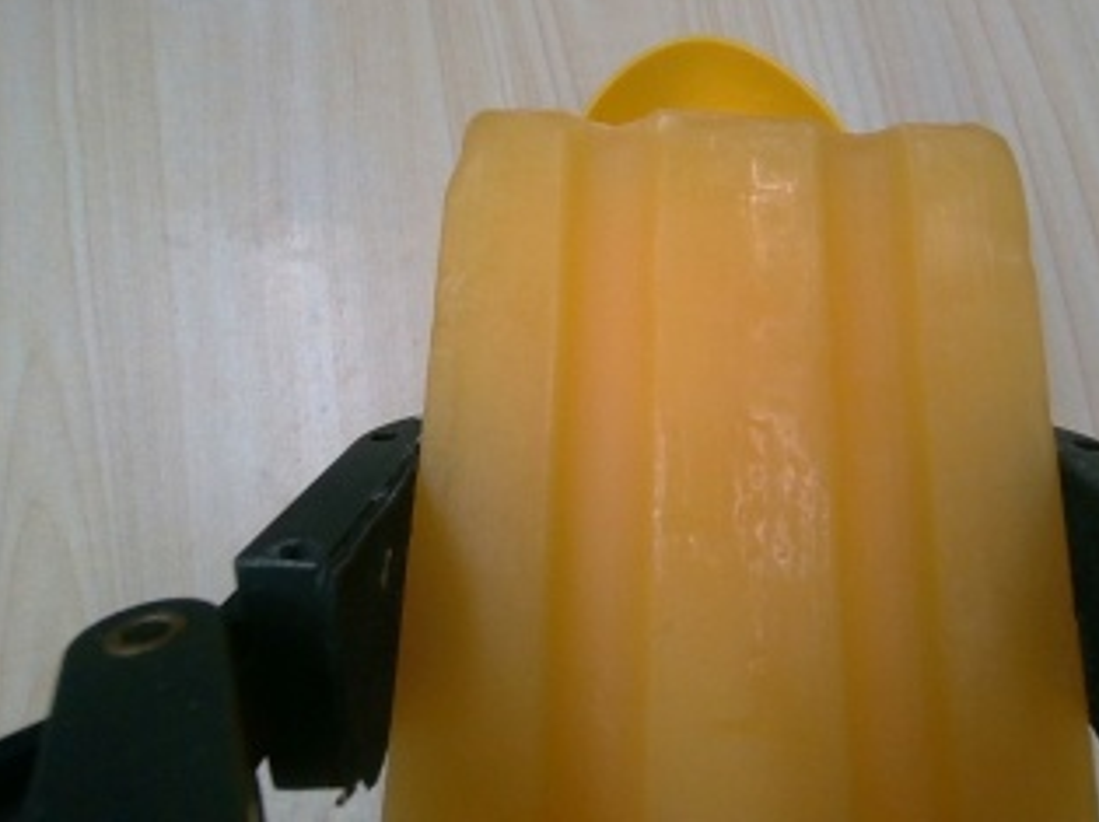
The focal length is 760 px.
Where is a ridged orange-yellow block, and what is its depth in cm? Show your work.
Pixel: (743, 627)
Edge pixels: (425, 466), (1055, 466)
Apparent size = 1055 - 425 = 630 px
Physical size ~ 6.5 cm
Distance from the camera = focal length * physical size / apparent size = 760 * 6.5 / 630 = 7.8 cm
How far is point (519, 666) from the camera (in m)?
0.07
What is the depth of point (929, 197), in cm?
8.3
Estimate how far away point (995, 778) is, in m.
0.07
